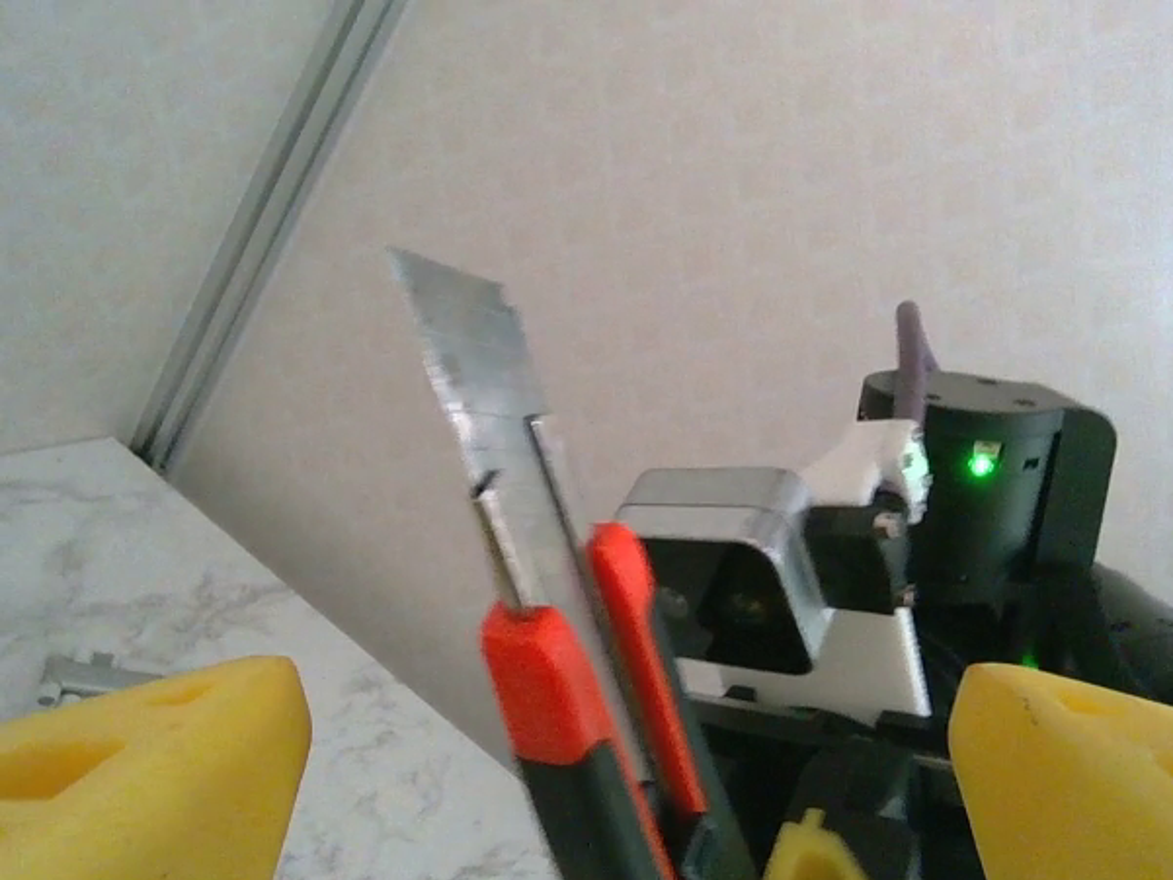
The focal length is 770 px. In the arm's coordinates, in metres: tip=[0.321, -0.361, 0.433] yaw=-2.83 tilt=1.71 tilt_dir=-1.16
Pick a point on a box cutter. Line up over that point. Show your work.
Box cutter: pixel (557, 633)
Spot straight below the gripper: (590, 751)
Error right in the picture ≈ -0.012 m
Error up in the picture ≈ 0.001 m
Picture right, in the arm's axes = (cos(yaw), sin(yaw)) = (cos(-2.83), sin(-2.83)) = (-0.952, -0.307)
Picture up, in the arm's axes = (-sin(yaw), cos(yaw)) = (0.307, -0.952)
Move = error right × picture right + error up × picture up = -0.012 × (-0.952, -0.307) + 0.001 × (0.307, -0.952) = (0.012, 0.003) m
New position = tip + move = (0.321, -0.361) + (0.012, 0.003) = (0.333, -0.358) m
Distance to move = √(0.012² + 0.003²) = 0.012 m
Lined up to begin with (within 0.02 m)? 0.012 < 0.02, so yes
